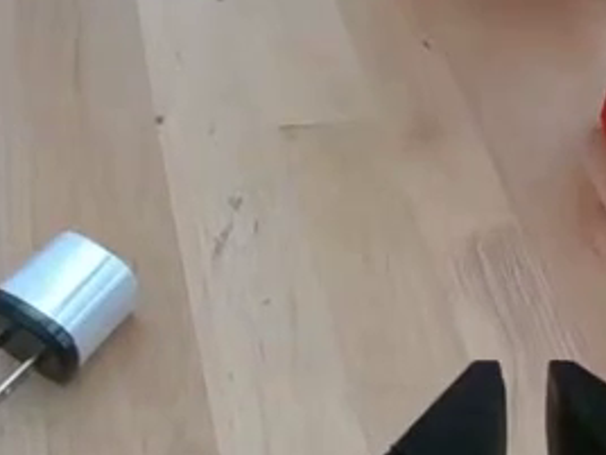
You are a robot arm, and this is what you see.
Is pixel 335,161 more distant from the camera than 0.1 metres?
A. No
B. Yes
B
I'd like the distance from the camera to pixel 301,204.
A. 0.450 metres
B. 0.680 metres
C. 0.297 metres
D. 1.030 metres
C
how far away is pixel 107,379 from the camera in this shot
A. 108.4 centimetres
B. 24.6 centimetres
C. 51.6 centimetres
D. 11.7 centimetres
B
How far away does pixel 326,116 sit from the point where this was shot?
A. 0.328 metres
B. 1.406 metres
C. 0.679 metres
A
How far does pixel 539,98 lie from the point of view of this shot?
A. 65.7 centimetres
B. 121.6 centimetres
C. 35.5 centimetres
C
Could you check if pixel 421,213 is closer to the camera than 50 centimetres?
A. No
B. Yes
B
